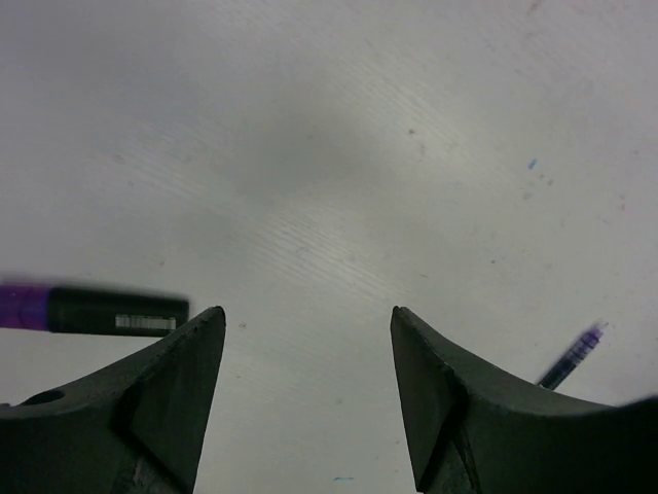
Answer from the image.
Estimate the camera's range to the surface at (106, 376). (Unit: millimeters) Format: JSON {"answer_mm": 86}
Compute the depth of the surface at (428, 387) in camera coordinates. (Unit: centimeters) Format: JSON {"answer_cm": 10.1}
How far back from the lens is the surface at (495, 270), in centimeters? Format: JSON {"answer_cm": 26.2}
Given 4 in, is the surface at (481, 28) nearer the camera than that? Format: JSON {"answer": false}
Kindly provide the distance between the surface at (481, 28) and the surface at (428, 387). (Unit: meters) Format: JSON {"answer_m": 0.190}
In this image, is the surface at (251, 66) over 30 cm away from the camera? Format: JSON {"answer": false}
